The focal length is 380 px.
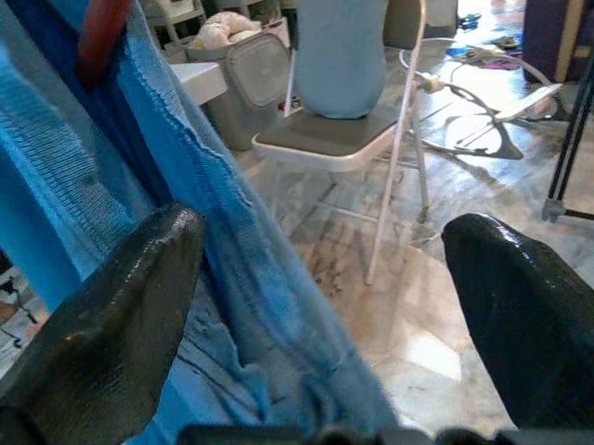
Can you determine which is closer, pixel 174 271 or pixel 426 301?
pixel 174 271

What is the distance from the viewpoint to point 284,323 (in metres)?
0.104

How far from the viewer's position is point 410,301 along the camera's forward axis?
39.50 inches

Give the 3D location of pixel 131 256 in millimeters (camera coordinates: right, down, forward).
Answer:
(-31, 7, 70)

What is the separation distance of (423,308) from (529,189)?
613 millimetres

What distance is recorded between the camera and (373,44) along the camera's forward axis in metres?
0.941

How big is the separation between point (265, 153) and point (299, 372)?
941 mm

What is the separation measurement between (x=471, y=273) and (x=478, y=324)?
1.2 centimetres

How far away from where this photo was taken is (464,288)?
0.304 ft

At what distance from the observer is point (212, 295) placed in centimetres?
10.5

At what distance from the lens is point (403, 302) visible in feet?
3.307

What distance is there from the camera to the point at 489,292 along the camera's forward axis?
8.1 centimetres

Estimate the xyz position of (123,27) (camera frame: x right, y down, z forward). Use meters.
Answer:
(-0.048, -0.054, 0.104)

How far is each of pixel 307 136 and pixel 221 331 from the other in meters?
0.919

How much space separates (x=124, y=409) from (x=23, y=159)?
60 millimetres

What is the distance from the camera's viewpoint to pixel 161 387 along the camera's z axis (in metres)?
0.075

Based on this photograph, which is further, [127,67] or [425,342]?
[425,342]

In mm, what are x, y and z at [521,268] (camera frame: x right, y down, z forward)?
(43, 9, 71)

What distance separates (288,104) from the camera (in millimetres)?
1183

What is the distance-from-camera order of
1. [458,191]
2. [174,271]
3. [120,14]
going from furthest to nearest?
[458,191], [120,14], [174,271]

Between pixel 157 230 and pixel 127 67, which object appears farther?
pixel 127 67

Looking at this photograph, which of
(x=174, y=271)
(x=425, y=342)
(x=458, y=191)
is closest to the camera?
(x=174, y=271)

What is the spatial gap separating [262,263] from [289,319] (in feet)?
0.056
